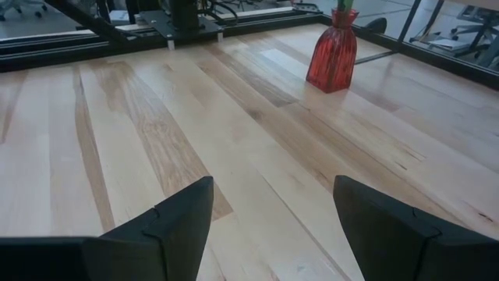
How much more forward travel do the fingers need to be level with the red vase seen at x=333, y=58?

Roughly 28.6 centimeters

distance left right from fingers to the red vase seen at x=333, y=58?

10.8 centimeters to the right

